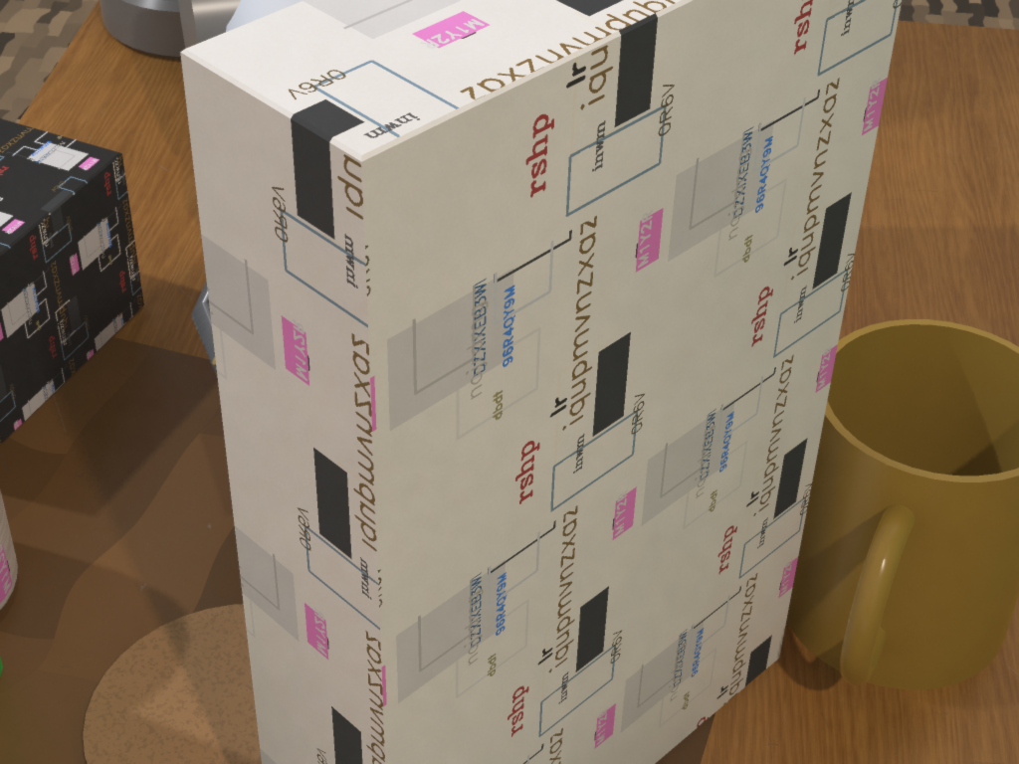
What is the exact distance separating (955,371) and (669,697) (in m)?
0.161

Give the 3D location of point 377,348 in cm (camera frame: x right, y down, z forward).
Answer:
(-2.7, -0.7, 35.5)

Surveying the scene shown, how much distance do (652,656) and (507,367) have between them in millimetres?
169

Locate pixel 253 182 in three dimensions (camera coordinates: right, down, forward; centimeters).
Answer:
(-5.4, -4.2, 35.7)

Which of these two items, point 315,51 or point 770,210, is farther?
point 770,210

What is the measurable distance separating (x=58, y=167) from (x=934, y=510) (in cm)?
37.8

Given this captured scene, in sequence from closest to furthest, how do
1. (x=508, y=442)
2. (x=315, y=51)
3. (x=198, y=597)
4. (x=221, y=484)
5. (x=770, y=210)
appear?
(x=315, y=51) < (x=508, y=442) < (x=770, y=210) < (x=198, y=597) < (x=221, y=484)

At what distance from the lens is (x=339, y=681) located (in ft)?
1.441

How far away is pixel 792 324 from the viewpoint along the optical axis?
1.608 ft

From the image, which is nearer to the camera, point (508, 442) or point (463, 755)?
point (508, 442)

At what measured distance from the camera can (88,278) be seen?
713mm

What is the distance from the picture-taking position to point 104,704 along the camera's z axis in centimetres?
58.4

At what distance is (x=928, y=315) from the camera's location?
77.0 cm

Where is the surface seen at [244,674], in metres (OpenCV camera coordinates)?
(-0.092, 0.102, 0.595)

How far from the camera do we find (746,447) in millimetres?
507

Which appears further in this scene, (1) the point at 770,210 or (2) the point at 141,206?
(2) the point at 141,206

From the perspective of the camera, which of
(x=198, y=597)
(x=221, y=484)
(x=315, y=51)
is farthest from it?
(x=221, y=484)

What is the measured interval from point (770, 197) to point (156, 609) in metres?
0.296

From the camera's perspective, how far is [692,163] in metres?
0.409

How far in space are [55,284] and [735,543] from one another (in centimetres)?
31.2

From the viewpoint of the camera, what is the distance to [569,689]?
19.66 inches

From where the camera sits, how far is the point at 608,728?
20.97 inches

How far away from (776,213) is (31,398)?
0.367m
